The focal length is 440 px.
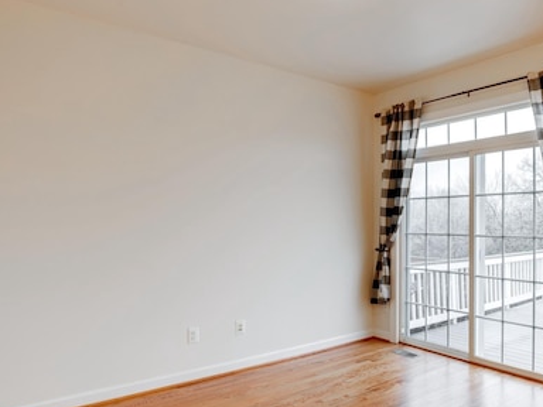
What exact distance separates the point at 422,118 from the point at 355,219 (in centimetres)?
120

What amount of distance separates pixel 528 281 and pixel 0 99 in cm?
385

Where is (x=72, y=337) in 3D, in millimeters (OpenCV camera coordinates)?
(-1291, 892, 3128)

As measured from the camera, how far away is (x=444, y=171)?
12.9 feet

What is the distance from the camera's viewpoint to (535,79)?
10.1 feet

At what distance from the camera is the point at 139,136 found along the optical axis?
11.1 feet

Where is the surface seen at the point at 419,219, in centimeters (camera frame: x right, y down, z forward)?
(147, 16, 422)

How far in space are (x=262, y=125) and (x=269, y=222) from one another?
847 millimetres

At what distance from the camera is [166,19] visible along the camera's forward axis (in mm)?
3189

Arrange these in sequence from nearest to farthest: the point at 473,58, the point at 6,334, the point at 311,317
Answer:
the point at 6,334
the point at 473,58
the point at 311,317

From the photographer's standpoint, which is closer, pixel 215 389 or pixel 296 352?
pixel 215 389

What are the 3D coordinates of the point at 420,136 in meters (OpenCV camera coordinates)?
(1.46, -0.66, 4.20)

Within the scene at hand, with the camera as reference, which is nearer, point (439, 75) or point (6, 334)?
point (6, 334)

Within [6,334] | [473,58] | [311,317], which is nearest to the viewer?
[6,334]

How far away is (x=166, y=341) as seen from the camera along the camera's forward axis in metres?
3.44

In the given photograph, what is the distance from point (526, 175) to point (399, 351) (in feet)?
6.48

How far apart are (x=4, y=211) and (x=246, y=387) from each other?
6.50 feet

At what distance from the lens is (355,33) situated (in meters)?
3.20

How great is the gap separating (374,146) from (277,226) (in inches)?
57.6

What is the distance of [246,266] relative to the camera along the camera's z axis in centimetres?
381

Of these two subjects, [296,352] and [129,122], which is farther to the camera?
[296,352]

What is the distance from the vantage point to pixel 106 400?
3195 mm

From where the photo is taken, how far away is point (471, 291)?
3613 mm
